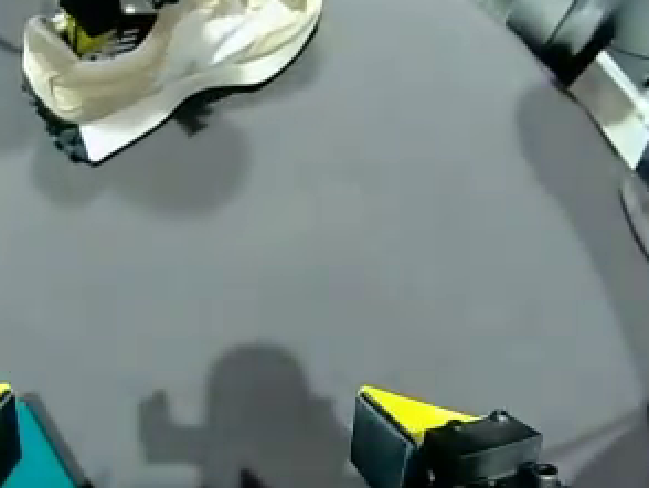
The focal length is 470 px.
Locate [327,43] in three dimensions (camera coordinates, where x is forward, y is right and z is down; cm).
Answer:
(42.4, 1.0, -19.2)

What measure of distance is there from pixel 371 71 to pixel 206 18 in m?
0.175

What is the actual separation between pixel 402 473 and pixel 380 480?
15 millimetres

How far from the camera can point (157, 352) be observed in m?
0.297

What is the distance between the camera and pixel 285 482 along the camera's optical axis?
0.939ft

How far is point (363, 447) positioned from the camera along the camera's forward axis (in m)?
0.114

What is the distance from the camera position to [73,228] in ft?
1.024

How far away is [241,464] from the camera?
0.932 feet

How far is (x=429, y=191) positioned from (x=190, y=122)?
206 mm

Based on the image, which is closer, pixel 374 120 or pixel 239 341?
pixel 239 341

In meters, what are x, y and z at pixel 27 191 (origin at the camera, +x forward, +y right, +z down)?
(0.313, -0.231, -0.042)

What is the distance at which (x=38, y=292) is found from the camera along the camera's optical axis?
11.42 inches

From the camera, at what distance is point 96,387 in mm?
279

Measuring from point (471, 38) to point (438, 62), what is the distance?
0.237 ft

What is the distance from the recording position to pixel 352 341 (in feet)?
1.082

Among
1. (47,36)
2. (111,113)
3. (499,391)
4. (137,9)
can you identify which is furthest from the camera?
(499,391)

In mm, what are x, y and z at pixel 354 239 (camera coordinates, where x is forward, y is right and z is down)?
(357, 23, -3)

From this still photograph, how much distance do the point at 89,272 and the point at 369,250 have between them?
0.209 meters

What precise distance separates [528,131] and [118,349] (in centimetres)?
42.4

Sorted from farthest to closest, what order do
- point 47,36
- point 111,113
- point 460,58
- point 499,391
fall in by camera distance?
point 460,58 > point 499,391 > point 111,113 > point 47,36

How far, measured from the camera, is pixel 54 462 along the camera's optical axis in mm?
243

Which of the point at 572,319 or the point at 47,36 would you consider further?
the point at 572,319

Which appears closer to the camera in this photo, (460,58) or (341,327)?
(341,327)
